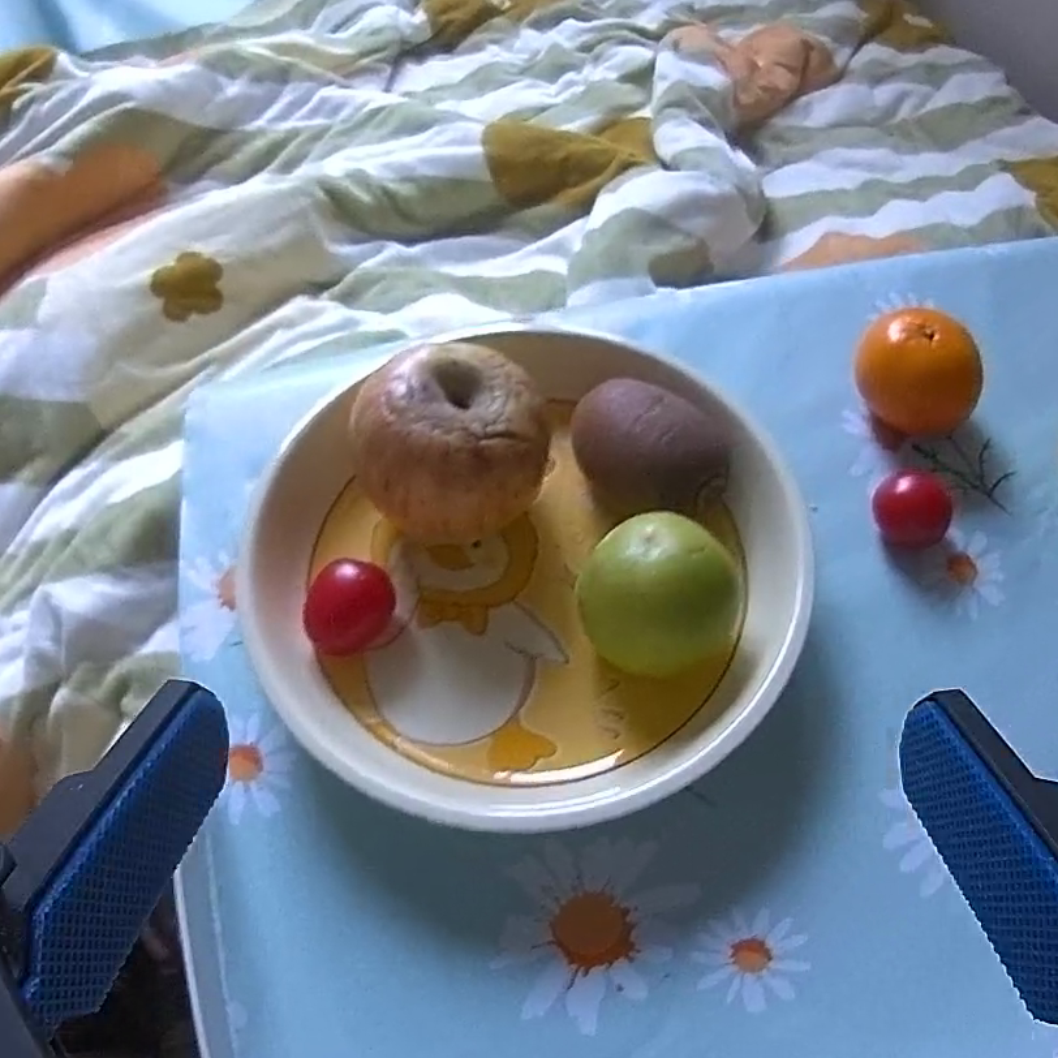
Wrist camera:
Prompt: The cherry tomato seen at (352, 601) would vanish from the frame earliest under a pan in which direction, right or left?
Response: right

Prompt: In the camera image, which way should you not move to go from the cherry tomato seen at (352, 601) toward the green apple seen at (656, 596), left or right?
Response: left

